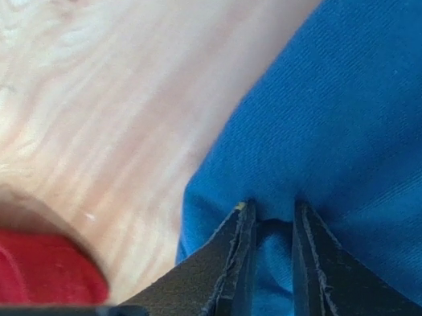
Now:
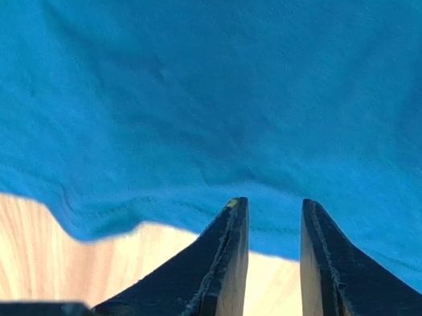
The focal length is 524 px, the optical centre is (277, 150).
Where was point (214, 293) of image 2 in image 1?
on the gripper
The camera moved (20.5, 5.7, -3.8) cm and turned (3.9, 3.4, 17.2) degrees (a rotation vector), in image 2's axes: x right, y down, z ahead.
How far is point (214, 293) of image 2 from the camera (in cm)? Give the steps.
In image 1: it moves with the camera, so can't triangulate
Estimated depth ≈ 8.1 cm
